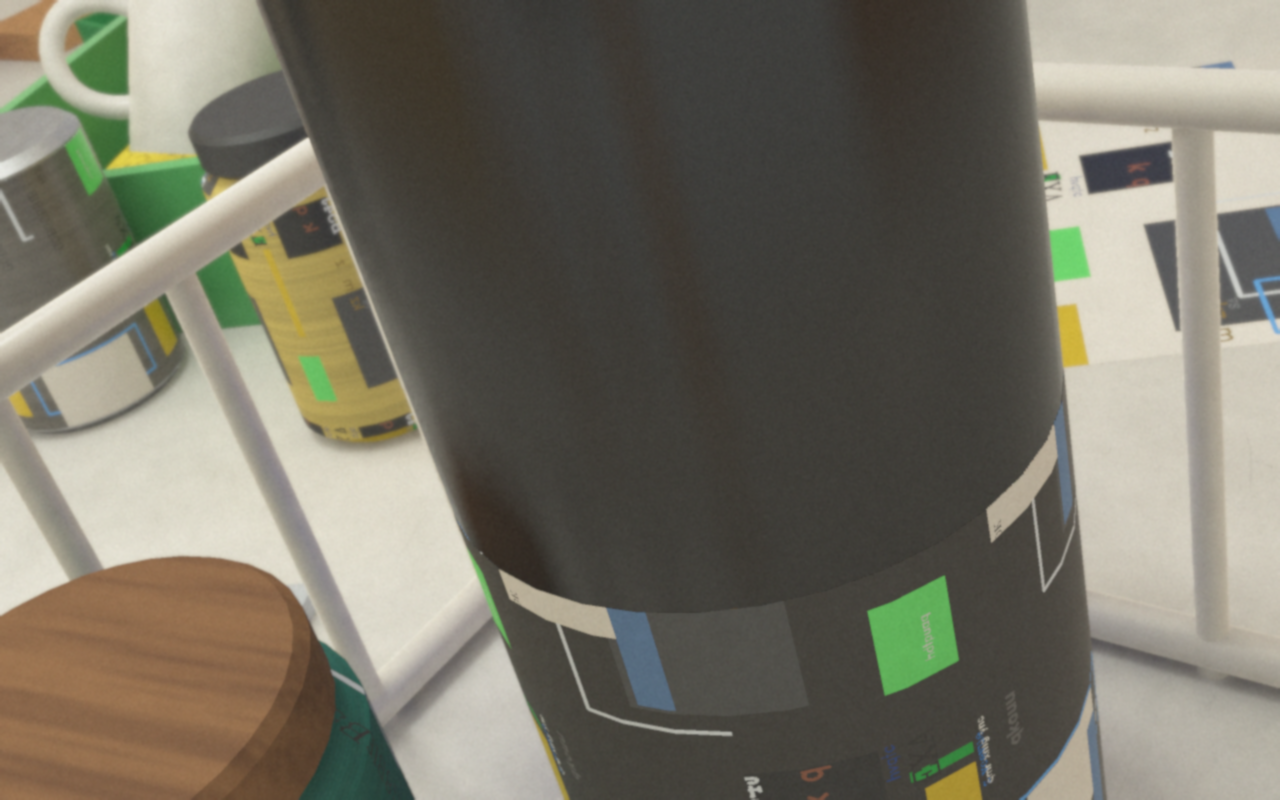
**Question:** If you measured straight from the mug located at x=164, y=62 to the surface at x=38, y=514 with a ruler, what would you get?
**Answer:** I get 35.8 centimetres.

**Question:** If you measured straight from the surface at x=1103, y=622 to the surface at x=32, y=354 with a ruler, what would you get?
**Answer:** I get 25.0 centimetres.

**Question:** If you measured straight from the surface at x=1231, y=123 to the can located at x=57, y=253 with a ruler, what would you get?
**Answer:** I get 42.8 centimetres.

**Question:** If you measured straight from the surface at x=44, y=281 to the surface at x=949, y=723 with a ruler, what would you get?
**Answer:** I get 45.2 centimetres.

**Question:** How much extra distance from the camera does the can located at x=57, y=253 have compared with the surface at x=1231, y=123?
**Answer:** Something like 28.3 centimetres.

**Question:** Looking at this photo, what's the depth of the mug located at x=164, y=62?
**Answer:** Maybe 62.2 centimetres.

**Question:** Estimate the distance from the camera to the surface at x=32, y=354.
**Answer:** The surface at x=32, y=354 sits about 30.1 centimetres away.

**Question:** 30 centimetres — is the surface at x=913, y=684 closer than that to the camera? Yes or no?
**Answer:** Yes.

